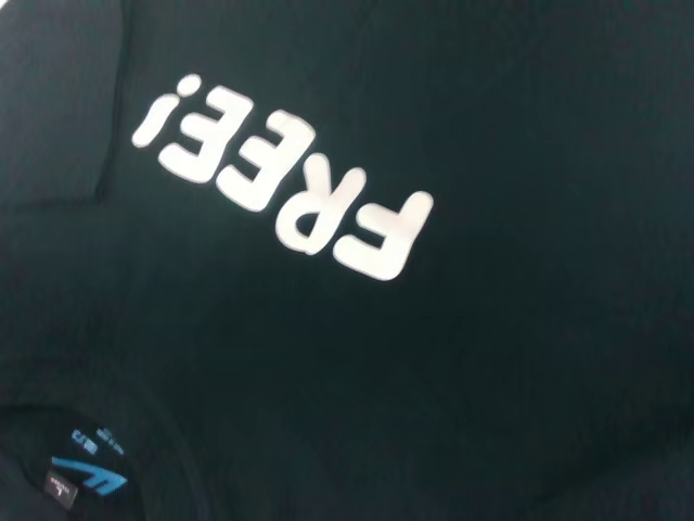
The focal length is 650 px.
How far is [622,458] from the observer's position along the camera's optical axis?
0.247 metres

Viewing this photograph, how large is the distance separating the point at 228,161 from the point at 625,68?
0.196 m

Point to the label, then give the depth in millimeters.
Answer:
(92, 471), 300 millimeters

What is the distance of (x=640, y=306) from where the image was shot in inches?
10.38

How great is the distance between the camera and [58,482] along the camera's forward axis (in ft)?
0.981

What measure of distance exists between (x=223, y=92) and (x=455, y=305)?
0.176 meters

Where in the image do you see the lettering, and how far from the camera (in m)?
(283, 175), 0.330 m

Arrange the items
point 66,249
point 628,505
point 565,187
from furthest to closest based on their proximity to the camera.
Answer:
point 66,249 > point 565,187 > point 628,505

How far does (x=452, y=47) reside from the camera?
12.97 inches

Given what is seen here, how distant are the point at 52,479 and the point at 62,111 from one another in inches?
8.07

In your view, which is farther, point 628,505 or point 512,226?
point 512,226

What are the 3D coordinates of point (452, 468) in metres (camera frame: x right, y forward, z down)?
(0.039, 0.262, 0.082)

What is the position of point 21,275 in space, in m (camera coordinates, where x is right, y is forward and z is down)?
(-0.175, 0.350, 0.007)

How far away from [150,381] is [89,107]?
169 mm

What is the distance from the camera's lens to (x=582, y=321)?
268 mm

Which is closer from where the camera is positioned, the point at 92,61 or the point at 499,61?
the point at 499,61

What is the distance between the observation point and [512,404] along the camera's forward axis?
0.866 feet

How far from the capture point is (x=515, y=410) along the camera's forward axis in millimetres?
263

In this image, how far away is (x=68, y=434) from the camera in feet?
1.016
